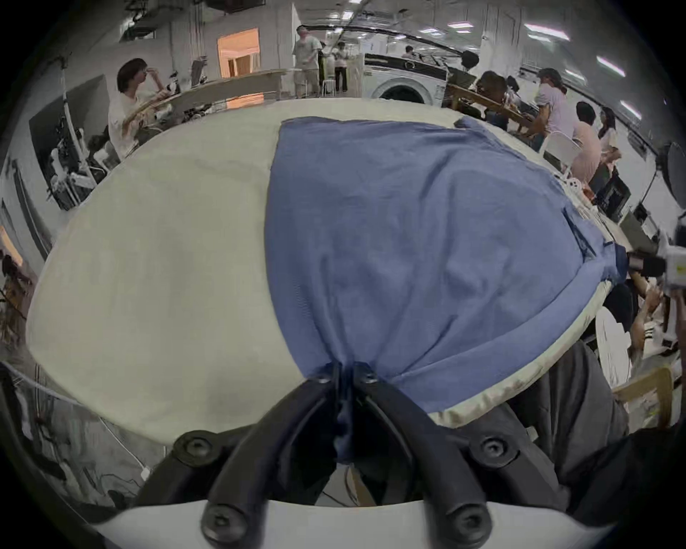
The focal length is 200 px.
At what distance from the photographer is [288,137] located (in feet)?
0.866

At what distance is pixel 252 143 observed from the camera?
0.273 meters

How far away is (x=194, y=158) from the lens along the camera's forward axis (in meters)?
0.254

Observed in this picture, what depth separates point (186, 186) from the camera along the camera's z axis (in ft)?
0.673
